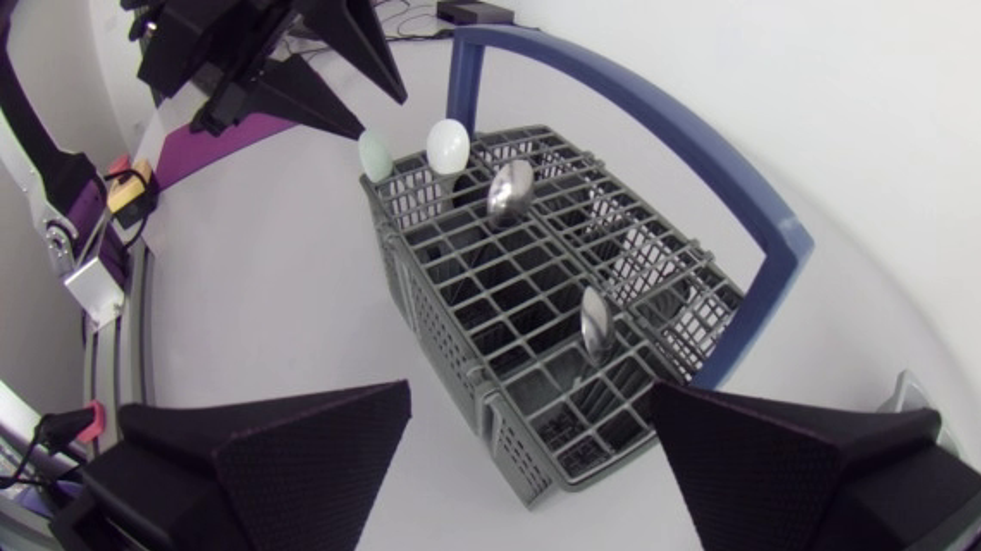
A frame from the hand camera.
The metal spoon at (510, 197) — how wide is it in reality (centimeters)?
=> roughly 2.2 centimeters
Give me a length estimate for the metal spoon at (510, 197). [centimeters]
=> Best guess, 3.2 centimeters.
